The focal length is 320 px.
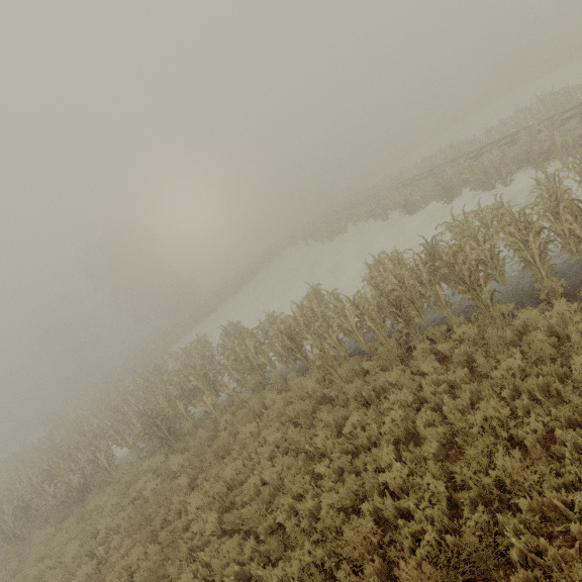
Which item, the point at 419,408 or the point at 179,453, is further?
the point at 179,453

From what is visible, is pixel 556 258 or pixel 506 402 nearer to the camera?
pixel 506 402

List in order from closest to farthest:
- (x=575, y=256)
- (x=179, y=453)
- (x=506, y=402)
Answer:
(x=506, y=402) < (x=575, y=256) < (x=179, y=453)

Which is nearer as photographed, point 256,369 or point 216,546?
point 216,546

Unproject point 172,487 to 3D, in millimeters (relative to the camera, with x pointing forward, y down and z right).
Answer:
(9701, 5954, -3589)

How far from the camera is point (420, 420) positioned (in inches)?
235

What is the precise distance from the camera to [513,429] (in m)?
4.92

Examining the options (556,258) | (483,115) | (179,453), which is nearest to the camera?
(556,258)

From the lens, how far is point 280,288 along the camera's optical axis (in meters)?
28.9

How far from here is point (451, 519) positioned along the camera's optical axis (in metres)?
4.58

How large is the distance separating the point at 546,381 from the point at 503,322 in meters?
1.89

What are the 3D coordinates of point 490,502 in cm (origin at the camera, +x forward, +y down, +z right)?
(446, 299, 281)

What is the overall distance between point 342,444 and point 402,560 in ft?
8.66

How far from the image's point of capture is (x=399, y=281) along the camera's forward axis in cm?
913

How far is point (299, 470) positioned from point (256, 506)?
1139mm

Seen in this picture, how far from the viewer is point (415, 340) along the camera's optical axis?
7.93m

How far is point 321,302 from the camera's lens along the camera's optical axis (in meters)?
15.0

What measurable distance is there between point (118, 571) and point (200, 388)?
259 inches

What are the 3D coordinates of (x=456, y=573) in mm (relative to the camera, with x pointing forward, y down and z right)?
(3951, 3540, 2067)
